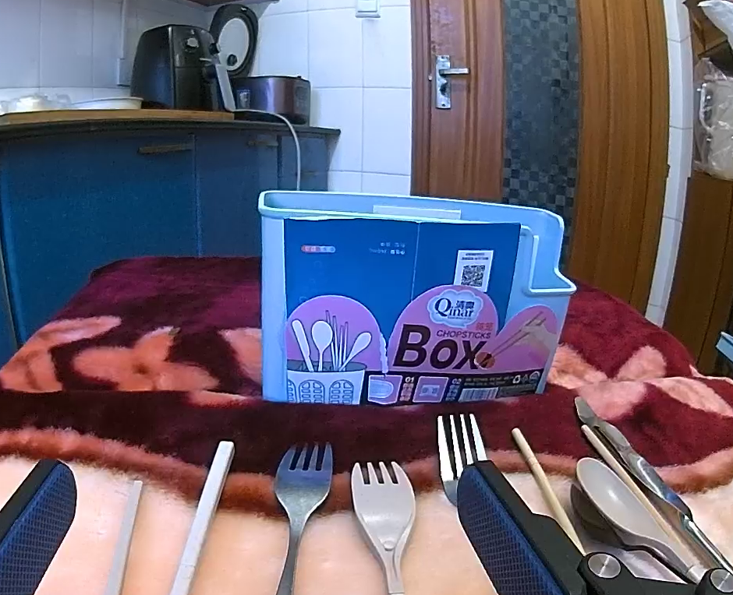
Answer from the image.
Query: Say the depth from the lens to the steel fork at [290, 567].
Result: 6.0 inches
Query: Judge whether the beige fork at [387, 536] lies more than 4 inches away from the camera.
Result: yes
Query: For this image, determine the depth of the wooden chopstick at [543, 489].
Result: 7.9 inches
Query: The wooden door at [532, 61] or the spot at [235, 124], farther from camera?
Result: the wooden door at [532, 61]
